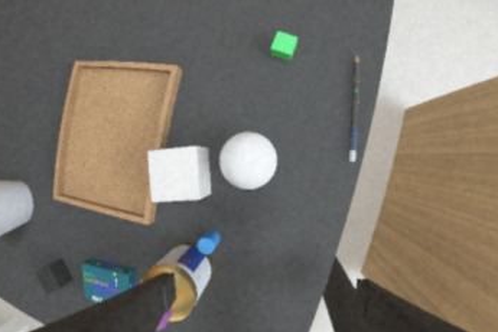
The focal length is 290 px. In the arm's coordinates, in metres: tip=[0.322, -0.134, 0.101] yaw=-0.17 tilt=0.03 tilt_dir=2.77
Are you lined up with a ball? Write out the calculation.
Ball: at (247, 160)
Spot straight below the gripper: (272, 218)
Gap right in the picture ≈ -0.023 m
Gap up in the picture ≈ 0.062 m
Picture right, in the arm's axes = (cos(yaw), sin(yaw)) = (cos(-0.17), sin(-0.17)) = (0.986, -0.169)
Picture up, in the arm's axes = (-sin(yaw), cos(yaw)) = (0.169, 0.986)
Move = gap right × picture right + gap up × picture up = -0.023 × (0.986, -0.169) + 0.062 × (0.169, 0.986) = (-0.012, 0.065) m
New position = tip + move = (0.322, -0.134) + (-0.012, 0.065) = (0.310, -0.069) m
Length of the move = √((-0.012)² + 0.065²) = 0.066 m
Lined up (within 0.02 m)? 0.066 ≥ 0.02, so no
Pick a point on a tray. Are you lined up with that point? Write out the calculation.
Tray: at (114, 136)
Spot straight below the gripper: (272, 218)
Gap right in the picture ≈ -0.189 m
Gap up in the picture ≈ 0.091 m
Picture right, in the arm's axes = (cos(yaw), sin(yaw)) = (cos(-0.17), sin(-0.17)) = (0.986, -0.169)
Picture up, in the arm's axes = (-sin(yaw), cos(yaw)) = (0.169, 0.986)
Move = gap right × picture right + gap up × picture up = -0.189 × (0.986, -0.169) + 0.091 × (0.169, 0.986) = (-0.171, 0.122) m
New position = tip + move = (0.322, -0.134) + (-0.171, 0.122) = (0.151, -0.012) m
Length of the move = √((-0.171)² + 0.122²) = 0.210 m
Lined up (within 0.02 m)? 0.210 ≥ 0.02, so no
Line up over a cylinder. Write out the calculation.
Cylinder: at (208, 241)
Spot straight below the gripper: (272, 218)
Gap right in the picture ≈ -0.063 m
Gap up in the picture ≈ -0.020 m
Picture right, in the arm's axes = (cos(yaw), sin(yaw)) = (cos(-0.17), sin(-0.17)) = (0.986, -0.169)
Picture up, in the arm's axes = (-sin(yaw), cos(yaw)) = (0.169, 0.986)
Move = gap right × picture right + gap up × picture up = -0.063 × (0.986, -0.169) + (-0.020) × (0.169, 0.986) = (-0.065, -0.009) m
New position = tip + move = (0.322, -0.134) + (-0.065, -0.009) = (0.257, -0.143) m
Length of the move = √((-0.065)² + (-0.009)²) = 0.066 m
Lined up already (within 0.02 m)? 0.066 ≥ 0.02, so no
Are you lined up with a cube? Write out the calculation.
Cube: at (179, 173)
Spot straight below the gripper: (272, 218)
Gap right in the picture ≈ -0.088 m
Gap up in the picture ≈ 0.049 m
Picture right, in the arm's axes = (cos(yaw), sin(yaw)) = (cos(-0.17), sin(-0.17)) = (0.986, -0.169)
Picture up, in the arm's axes = (-sin(yaw), cos(yaw)) = (0.169, 0.986)
Move = gap right × picture right + gap up × picture up = -0.088 × (0.986, -0.169) + 0.049 × (0.169, 0.986) = (-0.078, 0.063) m
New position = tip + move = (0.322, -0.134) + (-0.078, 0.063) = (0.244, -0.071) m
Length of the move = √((-0.078)² + 0.063²) = 0.100 m
Lined up (within 0.02 m)? 0.100 ≥ 0.02, so no
